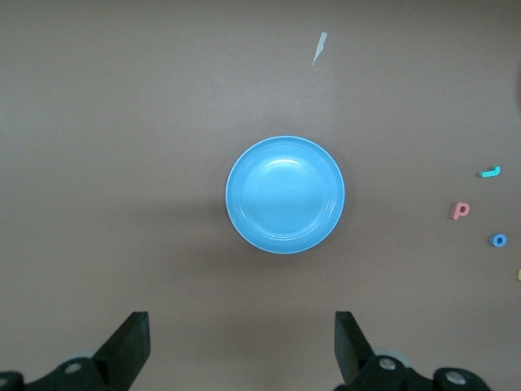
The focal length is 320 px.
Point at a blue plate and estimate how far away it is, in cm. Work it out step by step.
Pixel: (284, 193)
Edge pixels: (225, 195), (344, 195)
Size in the image = 344 − 225 = 119 px
Actual size ≈ 19.9 cm
Distance = focal length × actual size / size in the image = 320 × 19.9 / 119 = 53.5 cm
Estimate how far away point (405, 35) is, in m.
0.511
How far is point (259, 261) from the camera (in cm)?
56.1
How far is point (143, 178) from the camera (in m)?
0.530
